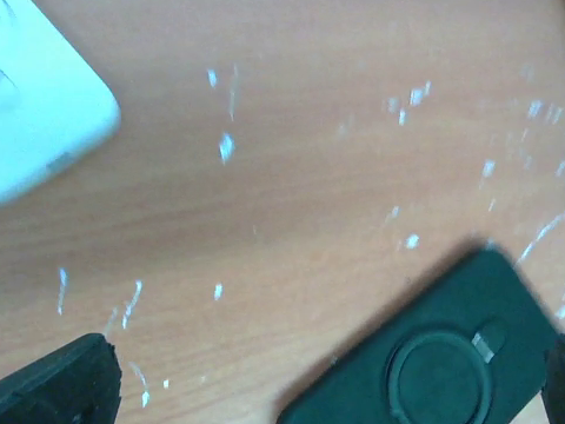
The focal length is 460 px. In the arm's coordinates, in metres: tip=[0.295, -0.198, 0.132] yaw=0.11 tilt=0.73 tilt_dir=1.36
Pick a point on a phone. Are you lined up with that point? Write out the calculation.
Phone: at (418, 398)
Spot straight below the gripper: (257, 333)
Error right in the image ≈ 0.076 m
Error up in the image ≈ -0.031 m
Image right, in the arm's axes = (cos(yaw), sin(yaw)) = (cos(0.11), sin(0.11)) = (0.994, 0.110)
Image up, in the arm's axes = (-sin(yaw), cos(yaw)) = (-0.110, 0.994)
Move = error right × image right + error up × image up = 0.076 × (0.994, 0.110) + (-0.031) × (-0.110, 0.994) = (0.079, -0.022) m
Goal = tip + move = (0.295, -0.198) + (0.079, -0.022) = (0.374, -0.220) m
Distance to move = √(0.079² + (-0.022)²) = 0.082 m
Lined up (within 0.02 m)? 0.082 ≥ 0.02, so no
